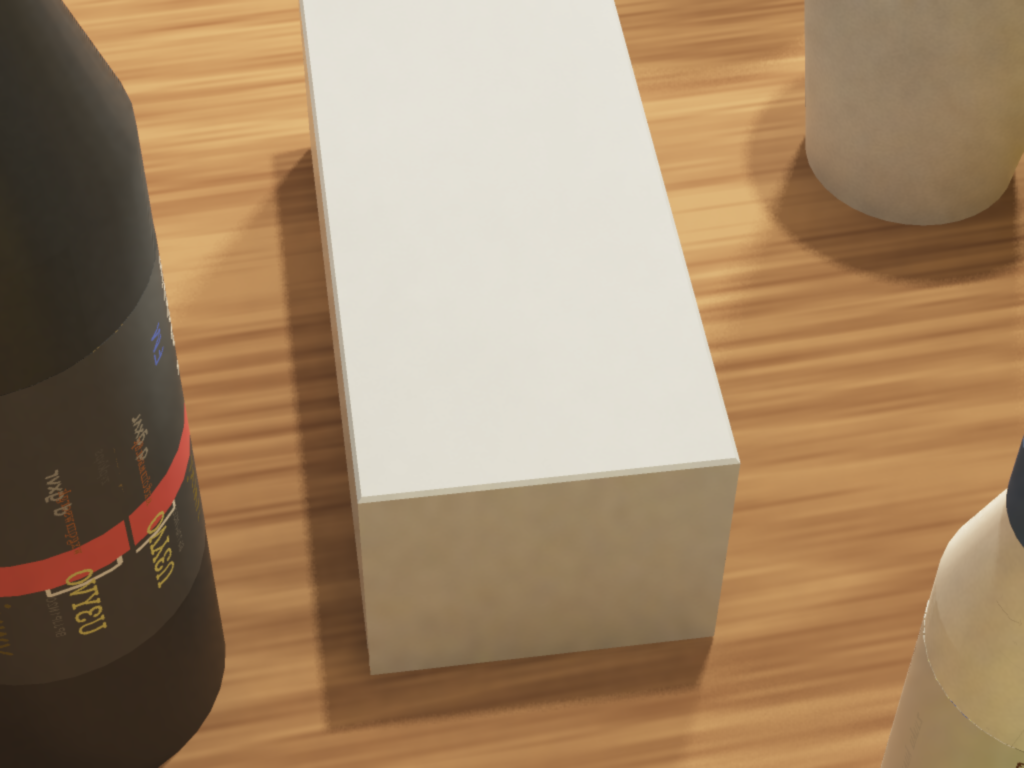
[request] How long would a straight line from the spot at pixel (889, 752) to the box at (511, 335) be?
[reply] 103 mm
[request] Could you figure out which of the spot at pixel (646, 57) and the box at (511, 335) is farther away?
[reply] the spot at pixel (646, 57)
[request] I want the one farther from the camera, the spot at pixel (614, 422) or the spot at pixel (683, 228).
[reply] the spot at pixel (683, 228)
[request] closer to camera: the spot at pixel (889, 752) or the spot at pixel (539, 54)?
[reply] the spot at pixel (889, 752)
